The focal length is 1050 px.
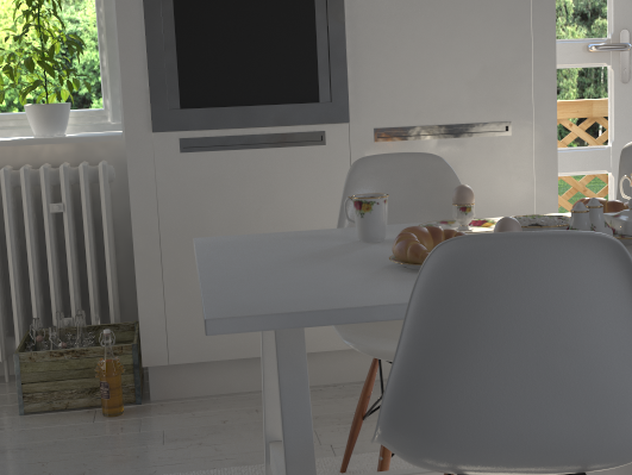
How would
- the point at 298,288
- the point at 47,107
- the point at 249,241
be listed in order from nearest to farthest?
1. the point at 298,288
2. the point at 249,241
3. the point at 47,107

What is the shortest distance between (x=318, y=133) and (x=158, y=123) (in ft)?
1.61

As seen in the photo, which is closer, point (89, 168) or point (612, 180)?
point (89, 168)

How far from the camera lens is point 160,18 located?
318cm

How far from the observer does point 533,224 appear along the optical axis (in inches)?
75.7

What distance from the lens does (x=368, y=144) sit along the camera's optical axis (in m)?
3.33

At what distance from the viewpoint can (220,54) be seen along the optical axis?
10.6ft

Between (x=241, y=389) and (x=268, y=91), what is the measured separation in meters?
0.97

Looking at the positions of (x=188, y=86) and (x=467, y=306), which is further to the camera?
(x=188, y=86)

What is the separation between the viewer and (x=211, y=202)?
3.29 meters

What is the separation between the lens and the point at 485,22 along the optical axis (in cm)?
332

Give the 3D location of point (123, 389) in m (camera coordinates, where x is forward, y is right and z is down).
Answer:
(3.36, -0.61, 0.48)

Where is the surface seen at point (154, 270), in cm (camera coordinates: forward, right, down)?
(330, -50, 10)

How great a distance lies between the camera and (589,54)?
423cm

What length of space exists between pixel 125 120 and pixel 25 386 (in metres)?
0.88

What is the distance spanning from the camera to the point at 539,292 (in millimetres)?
1388

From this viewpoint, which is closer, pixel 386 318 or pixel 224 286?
pixel 386 318

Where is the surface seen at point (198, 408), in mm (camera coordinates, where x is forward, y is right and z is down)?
(3293, -364, 531)

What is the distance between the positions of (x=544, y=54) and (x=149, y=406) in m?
1.69

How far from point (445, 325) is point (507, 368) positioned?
0.10 m

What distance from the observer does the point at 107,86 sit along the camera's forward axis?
12.6 feet

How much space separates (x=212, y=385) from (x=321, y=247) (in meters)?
1.40

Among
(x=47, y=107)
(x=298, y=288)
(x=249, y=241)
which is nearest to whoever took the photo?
(x=298, y=288)
